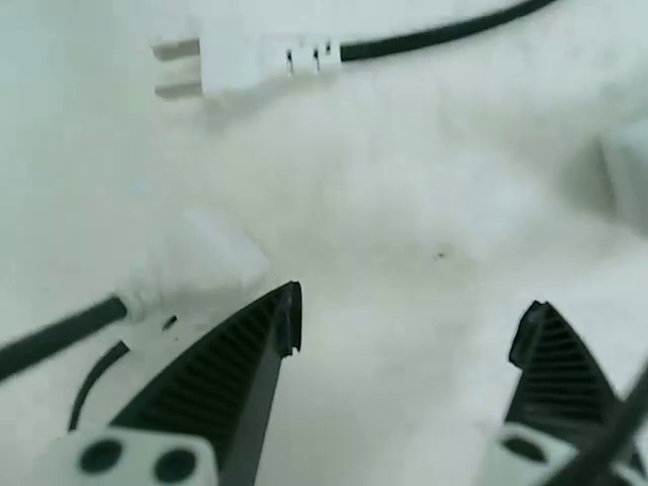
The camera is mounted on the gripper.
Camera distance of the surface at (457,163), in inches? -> 5.7 in.
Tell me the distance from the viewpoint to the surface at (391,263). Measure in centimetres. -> 15.3 cm.
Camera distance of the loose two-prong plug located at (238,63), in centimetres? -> 15.0 cm.
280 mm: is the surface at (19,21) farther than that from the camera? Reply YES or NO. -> NO.
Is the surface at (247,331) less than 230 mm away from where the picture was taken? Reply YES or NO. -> YES.
